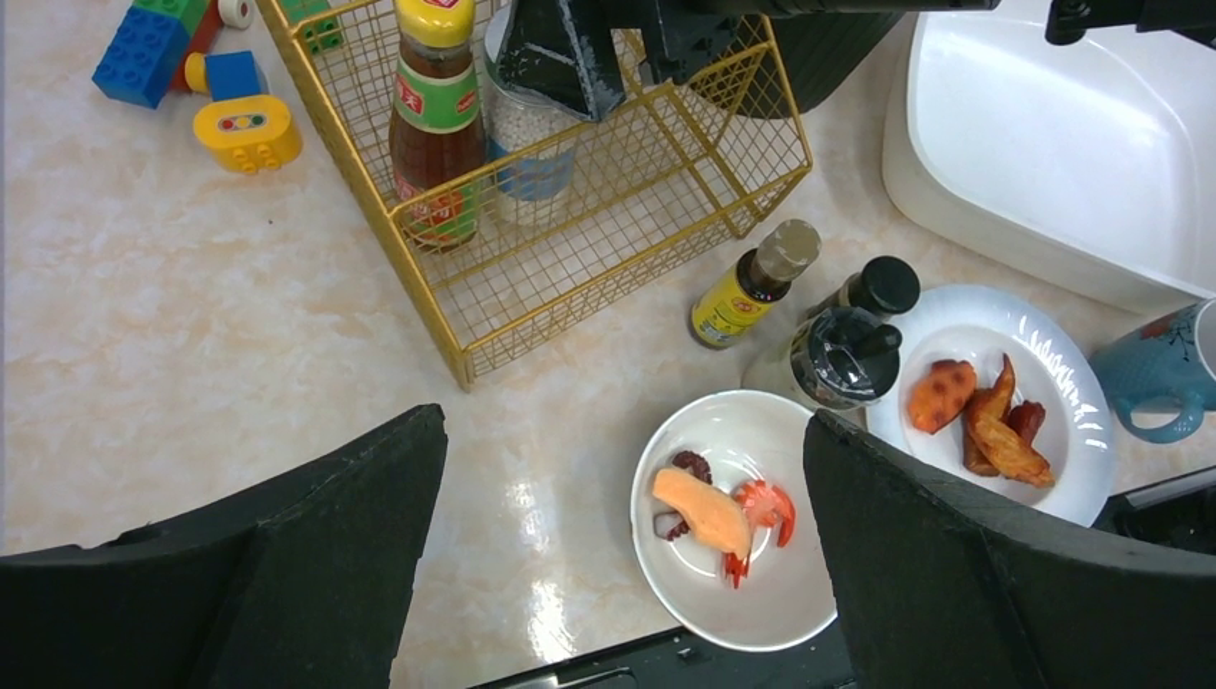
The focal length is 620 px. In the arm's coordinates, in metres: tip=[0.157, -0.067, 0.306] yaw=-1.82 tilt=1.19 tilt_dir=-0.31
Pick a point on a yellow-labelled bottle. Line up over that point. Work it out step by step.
Yellow-labelled bottle: pixel (736, 302)
Spot straight below the gripper: (546, 503)
Gap right in the image: about 0.112 m
Gap up in the image: about 0.122 m
Image right, in the arm's axes = (cos(yaw), sin(yaw)) = (cos(-1.82), sin(-1.82)) = (-0.247, -0.969)
Image up, in the arm's axes = (-sin(yaw), cos(yaw)) = (0.969, -0.247)
Move = gap right * image right + gap up * image up = 0.112 * (-0.247, -0.969) + 0.122 * (0.969, -0.247) = (0.091, -0.139) m
Target = tip + move = (0.157, -0.067) + (0.091, -0.139) = (0.248, -0.206) m
Distance to move = sqrt(0.091^2 + (-0.139)^2) = 0.166 m
Lined up already (within 0.02 m)? 0.166 >= 0.02, so no
